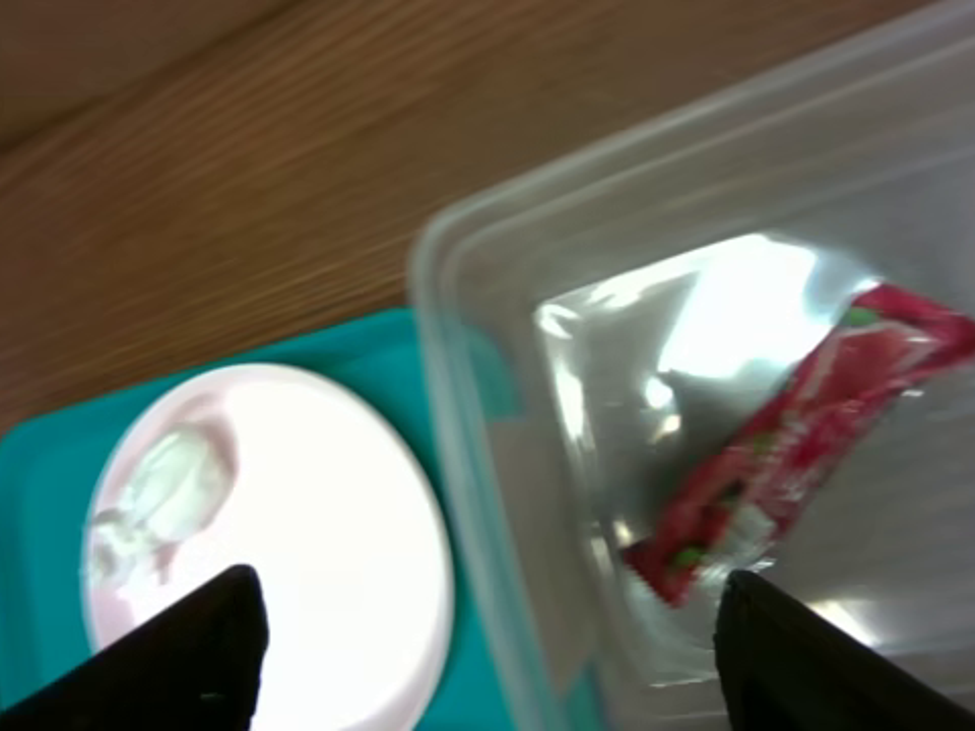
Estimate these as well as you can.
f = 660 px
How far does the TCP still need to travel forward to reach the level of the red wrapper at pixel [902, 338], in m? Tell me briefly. About 0.142m.
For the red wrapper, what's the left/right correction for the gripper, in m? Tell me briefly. About 0.145m right, I think.
